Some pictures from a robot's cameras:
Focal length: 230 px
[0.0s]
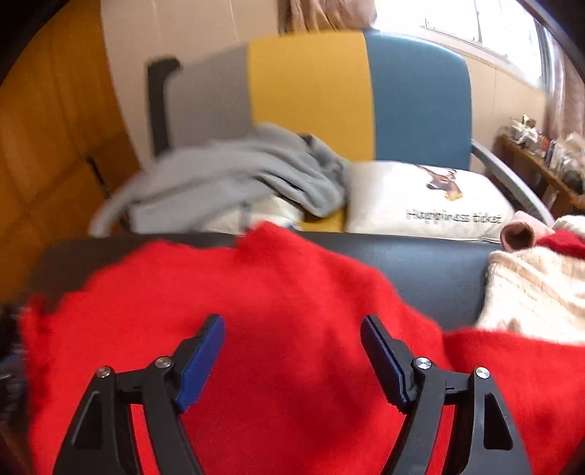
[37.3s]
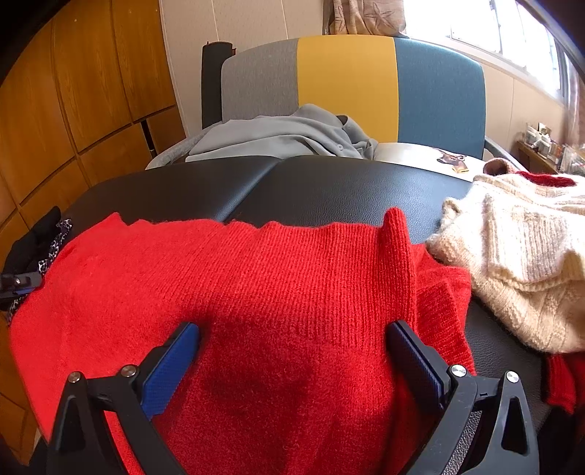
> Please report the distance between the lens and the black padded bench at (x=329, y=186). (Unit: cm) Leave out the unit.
27
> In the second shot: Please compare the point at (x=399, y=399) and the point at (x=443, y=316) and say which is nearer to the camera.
point at (x=399, y=399)
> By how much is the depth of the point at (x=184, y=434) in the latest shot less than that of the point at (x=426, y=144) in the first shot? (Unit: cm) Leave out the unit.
47
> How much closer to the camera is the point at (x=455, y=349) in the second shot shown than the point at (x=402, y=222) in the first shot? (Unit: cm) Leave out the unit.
33
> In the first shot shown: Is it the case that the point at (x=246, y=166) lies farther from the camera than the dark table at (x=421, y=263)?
Yes
